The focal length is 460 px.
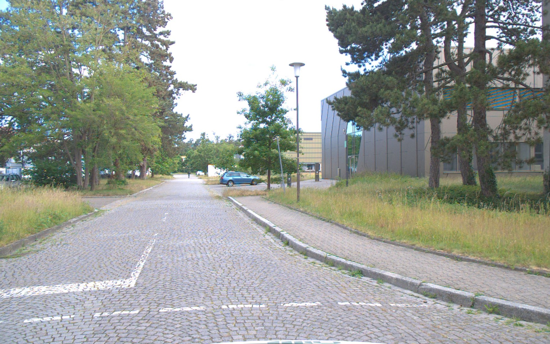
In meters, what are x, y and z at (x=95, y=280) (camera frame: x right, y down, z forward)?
(-2.68, 1.55, 6.75)

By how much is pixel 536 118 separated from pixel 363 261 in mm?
11219

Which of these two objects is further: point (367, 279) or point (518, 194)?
point (518, 194)

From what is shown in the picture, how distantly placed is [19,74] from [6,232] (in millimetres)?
20359

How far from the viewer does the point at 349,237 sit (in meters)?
10.4

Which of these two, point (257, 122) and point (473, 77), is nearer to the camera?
point (473, 77)

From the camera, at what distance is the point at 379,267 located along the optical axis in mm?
7507

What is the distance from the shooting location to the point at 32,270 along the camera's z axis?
7795 mm

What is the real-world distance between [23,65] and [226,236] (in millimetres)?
25837

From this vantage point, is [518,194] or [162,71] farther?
[162,71]

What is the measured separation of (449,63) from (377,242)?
1339 cm

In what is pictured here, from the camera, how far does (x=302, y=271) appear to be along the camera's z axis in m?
7.52

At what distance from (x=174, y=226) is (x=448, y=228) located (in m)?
7.64

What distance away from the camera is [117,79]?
2945cm

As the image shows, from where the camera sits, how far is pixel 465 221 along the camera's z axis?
953 cm

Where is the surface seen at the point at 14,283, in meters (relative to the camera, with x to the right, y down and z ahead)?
(-3.92, 1.61, 6.85)

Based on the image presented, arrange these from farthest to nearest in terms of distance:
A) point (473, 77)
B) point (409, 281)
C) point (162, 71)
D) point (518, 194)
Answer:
1. point (162, 71)
2. point (518, 194)
3. point (473, 77)
4. point (409, 281)

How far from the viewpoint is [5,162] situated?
120ft

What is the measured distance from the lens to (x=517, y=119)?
1630cm

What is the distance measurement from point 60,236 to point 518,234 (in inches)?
449

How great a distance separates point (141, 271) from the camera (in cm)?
736

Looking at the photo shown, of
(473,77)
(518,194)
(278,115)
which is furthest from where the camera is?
(278,115)

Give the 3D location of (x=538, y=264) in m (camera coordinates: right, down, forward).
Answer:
(3.92, 1.37, 6.99)
